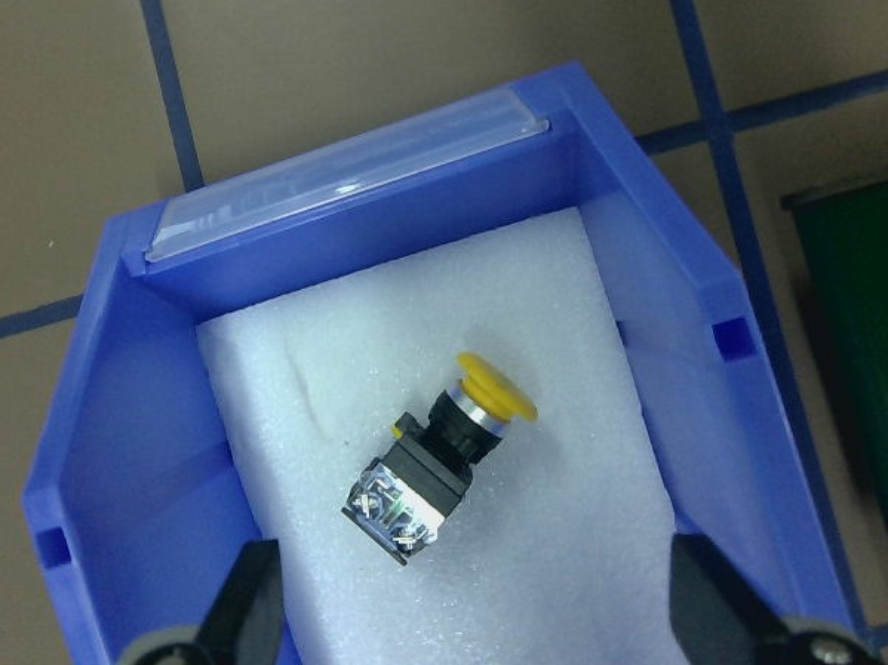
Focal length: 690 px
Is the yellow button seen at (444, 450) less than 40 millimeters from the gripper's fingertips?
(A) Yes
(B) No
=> B
